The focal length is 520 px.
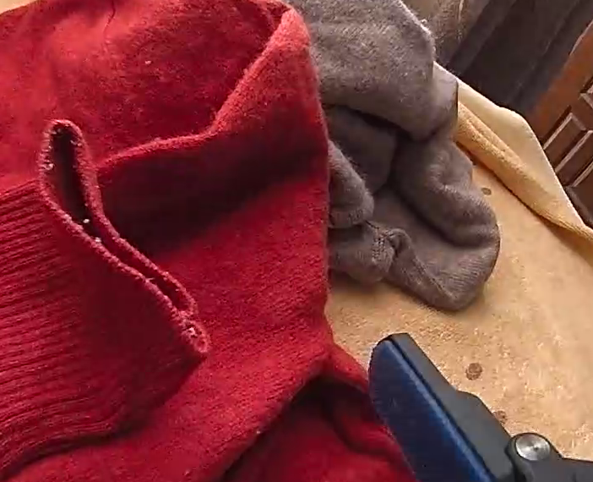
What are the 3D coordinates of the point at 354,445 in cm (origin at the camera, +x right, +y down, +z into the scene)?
(2.3, 7.1, 17.4)

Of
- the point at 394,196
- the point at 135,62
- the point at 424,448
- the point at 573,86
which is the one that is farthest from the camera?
the point at 573,86

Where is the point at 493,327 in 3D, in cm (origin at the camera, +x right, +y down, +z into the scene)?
(10.8, 4.7, 26.4)

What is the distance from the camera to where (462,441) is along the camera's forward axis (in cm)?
8.4

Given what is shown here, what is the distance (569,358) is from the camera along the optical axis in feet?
0.93

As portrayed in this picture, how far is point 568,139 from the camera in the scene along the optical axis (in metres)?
1.75

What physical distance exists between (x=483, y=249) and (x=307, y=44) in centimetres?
14.3

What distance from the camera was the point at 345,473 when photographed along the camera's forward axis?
0.17 meters

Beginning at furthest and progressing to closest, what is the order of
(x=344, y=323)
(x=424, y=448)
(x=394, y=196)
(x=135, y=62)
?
(x=394, y=196) > (x=344, y=323) > (x=135, y=62) > (x=424, y=448)

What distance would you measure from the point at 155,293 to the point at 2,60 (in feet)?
0.47

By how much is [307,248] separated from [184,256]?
0.04m

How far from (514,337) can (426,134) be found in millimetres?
120

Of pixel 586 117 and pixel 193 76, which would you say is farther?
pixel 586 117

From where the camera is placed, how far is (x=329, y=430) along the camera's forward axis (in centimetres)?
17.4

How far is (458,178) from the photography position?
0.27 metres

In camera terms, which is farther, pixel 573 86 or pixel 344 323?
pixel 573 86

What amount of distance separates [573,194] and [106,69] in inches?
79.10

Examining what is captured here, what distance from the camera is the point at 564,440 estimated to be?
244 millimetres

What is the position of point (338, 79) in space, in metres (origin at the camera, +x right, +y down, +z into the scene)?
(0.020, -0.066, 0.212)

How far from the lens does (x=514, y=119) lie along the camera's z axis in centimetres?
37.8

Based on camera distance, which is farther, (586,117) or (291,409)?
(586,117)

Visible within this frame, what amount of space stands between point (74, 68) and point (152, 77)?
0.103ft

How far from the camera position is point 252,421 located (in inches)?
5.21
